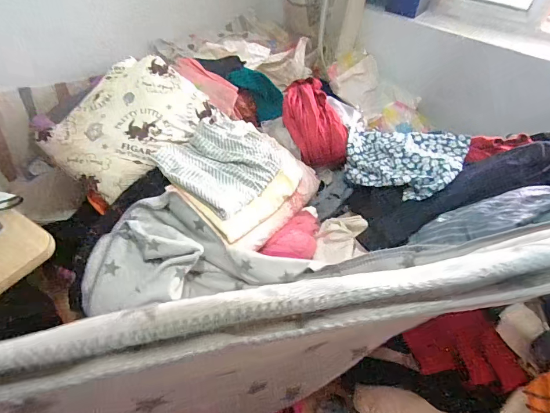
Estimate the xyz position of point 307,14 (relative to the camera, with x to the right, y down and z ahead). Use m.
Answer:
(0.177, -1.038, 1.834)

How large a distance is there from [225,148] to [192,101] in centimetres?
19.1

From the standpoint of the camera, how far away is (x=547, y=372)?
63.8 cm

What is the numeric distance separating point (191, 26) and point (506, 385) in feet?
6.813

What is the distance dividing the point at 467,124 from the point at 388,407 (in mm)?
1812

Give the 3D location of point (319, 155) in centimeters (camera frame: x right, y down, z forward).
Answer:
(15.4, -17.4, 116.0)

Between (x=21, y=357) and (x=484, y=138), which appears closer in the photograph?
(x=21, y=357)

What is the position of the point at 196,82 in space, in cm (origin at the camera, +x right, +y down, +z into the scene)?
(-28.3, -44.6, 122.0)

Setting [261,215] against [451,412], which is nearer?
[451,412]

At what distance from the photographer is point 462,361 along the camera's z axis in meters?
0.693

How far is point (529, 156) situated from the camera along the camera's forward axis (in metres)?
0.948

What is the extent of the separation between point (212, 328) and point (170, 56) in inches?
63.92

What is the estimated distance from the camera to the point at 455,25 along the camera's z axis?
1.827m

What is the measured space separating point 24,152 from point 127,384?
43.83 inches

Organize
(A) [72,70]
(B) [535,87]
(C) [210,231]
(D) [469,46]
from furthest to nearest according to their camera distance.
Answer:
(D) [469,46] > (B) [535,87] > (A) [72,70] > (C) [210,231]

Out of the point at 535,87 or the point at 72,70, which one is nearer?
the point at 72,70

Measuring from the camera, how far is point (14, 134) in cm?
124.4

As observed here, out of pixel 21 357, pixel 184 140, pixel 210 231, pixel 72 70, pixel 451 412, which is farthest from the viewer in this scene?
pixel 72 70

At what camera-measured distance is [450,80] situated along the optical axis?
195.8 centimetres

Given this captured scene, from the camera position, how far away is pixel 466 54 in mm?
1805

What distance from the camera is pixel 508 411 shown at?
2.086 ft

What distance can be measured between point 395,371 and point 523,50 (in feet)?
5.569

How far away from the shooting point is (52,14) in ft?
4.159
